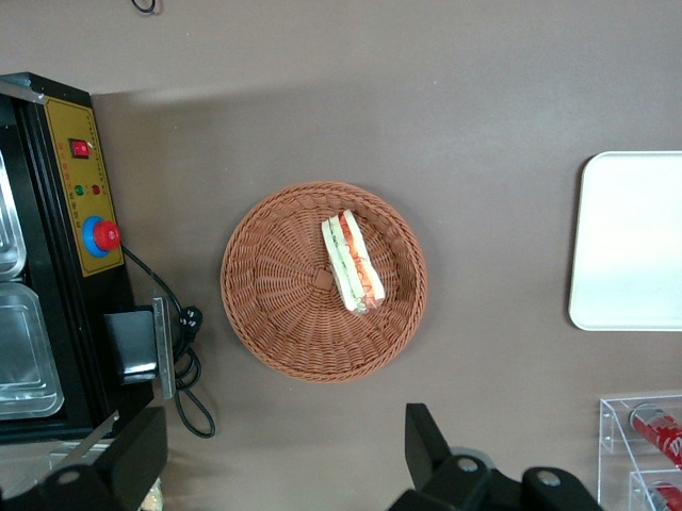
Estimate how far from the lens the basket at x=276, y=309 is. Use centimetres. Approx. 62.3 centimetres.
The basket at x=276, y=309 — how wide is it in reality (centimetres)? Approx. 29.0 centimetres.
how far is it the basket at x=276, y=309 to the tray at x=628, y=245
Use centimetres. Approx. 52.6 centimetres.
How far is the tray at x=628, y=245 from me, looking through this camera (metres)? Approx. 0.600 metres.
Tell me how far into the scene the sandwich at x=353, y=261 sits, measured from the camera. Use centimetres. Approx. 53.8 centimetres.
